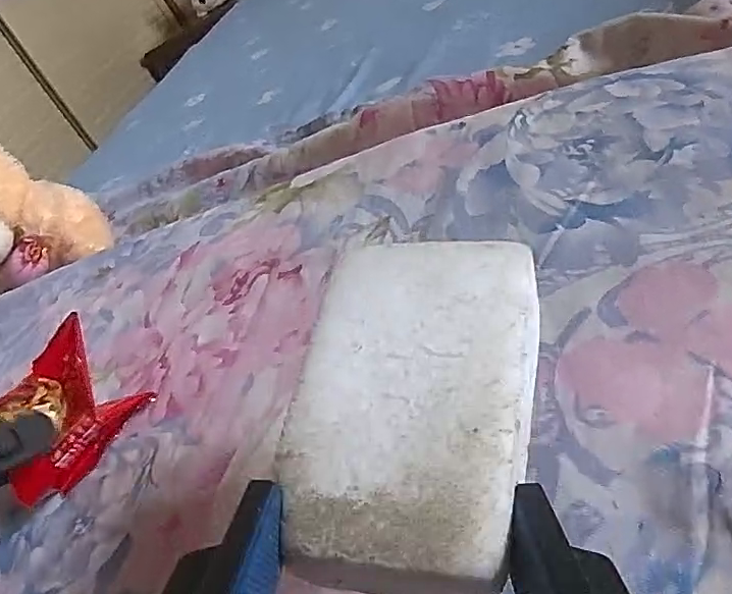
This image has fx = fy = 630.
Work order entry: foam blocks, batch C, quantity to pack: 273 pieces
Prompt: Report the point-to-point distance between the white foam block at <418, 391> and the spot at pixel <547, 586>.
Response: 1.9 inches.

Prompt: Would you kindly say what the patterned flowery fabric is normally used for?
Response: It is normally used as bedding, to cover a bed.

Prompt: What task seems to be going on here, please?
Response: A gripper seems to be grasping or about to pick up a whitish block.

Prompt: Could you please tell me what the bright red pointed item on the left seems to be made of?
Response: Shiny plastic or foil

Prompt: From the spot at pixel <193, 272>, how far is the spot at pixel <5, 128>?
Response: 66.2 inches.

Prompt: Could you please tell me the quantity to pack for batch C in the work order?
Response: 273 pieces

Prompt: Tell me how far into the scene the white foam block at <418, 391> sits, measured from the camera.
Response: 4.9 inches.

Prompt: Find the depth of the spot at pixel <509, 116>.
Response: 12.3 inches.

